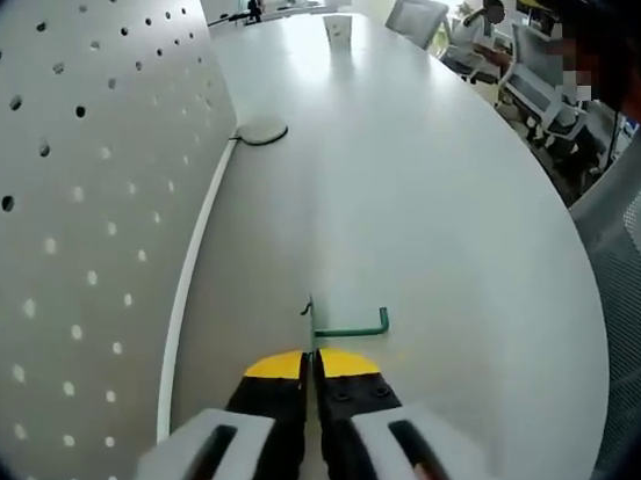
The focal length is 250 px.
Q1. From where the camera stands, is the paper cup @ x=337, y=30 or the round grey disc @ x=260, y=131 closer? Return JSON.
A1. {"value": "round grey disc"}

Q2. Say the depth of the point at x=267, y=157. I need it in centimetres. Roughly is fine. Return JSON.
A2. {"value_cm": 21}

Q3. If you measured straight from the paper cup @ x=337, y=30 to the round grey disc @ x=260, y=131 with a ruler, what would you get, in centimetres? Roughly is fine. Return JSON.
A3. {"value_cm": 41}

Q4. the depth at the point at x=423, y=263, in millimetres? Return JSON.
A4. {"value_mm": 147}

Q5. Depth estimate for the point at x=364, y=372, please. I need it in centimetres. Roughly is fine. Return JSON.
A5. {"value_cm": 8}

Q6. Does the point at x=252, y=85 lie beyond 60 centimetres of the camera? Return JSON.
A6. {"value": false}

